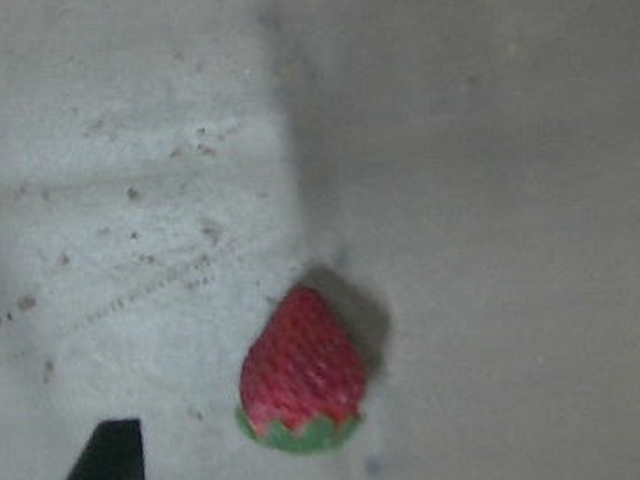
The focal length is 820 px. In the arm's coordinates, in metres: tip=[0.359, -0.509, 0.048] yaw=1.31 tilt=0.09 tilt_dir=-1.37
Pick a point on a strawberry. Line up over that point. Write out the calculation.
Strawberry: at (303, 373)
Spot straight below the gripper: (393, 344)
Error right in the image ~ -0.021 m
Error up in the image ~ 0.000 m
Image right, in the arm's axes = (cos(yaw), sin(yaw)) = (cos(1.31), sin(1.31)) = (0.258, 0.966)
Image up, in the arm's axes = (-sin(yaw), cos(yaw)) = (-0.966, 0.258)
Move = error right * image right + error up * image up = -0.021 * (0.258, 0.966) + 0.000 * (-0.966, 0.258) = (-0.005, -0.020) m
Goal = tip + move = (0.359, -0.509) + (-0.005, -0.020) = (0.354, -0.529) m
Distance to move = sqrt((-0.005)**2 + (-0.020)**2) = 0.021 m
Lined up before the move (within 0.02 m)? 0.021 >= 0.02, so no
